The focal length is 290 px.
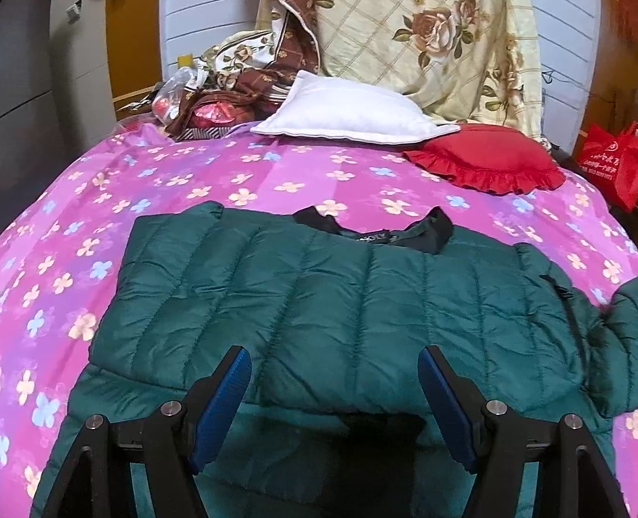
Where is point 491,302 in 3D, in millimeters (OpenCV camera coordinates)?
(139, 34, 201)

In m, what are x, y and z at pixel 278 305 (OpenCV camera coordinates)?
(-0.028, 0.031, 0.191)

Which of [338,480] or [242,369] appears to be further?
[338,480]

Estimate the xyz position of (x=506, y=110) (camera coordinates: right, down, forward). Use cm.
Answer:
(54.8, -45.6, 64.0)

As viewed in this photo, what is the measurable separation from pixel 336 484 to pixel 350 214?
30.9cm

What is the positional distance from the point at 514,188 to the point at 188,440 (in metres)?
0.581

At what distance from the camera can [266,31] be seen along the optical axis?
27.80 inches

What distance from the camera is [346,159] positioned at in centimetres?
51.6

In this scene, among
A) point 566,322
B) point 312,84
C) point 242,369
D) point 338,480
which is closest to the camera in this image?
point 242,369

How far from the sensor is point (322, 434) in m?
0.148

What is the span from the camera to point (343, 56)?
2.477 ft

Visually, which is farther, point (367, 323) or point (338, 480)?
point (367, 323)

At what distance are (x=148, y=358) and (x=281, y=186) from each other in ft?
1.075

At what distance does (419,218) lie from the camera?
1.219 ft

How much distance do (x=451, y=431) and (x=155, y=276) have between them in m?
0.227

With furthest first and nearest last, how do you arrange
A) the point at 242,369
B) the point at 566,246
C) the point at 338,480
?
the point at 566,246, the point at 338,480, the point at 242,369

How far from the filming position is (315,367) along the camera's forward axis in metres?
0.155

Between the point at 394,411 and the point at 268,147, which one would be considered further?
the point at 268,147

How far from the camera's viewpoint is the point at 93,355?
16.6cm

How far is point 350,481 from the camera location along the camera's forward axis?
12.4 centimetres

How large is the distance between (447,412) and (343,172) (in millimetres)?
443

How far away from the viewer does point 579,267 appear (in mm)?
303

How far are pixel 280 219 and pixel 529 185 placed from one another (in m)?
0.505
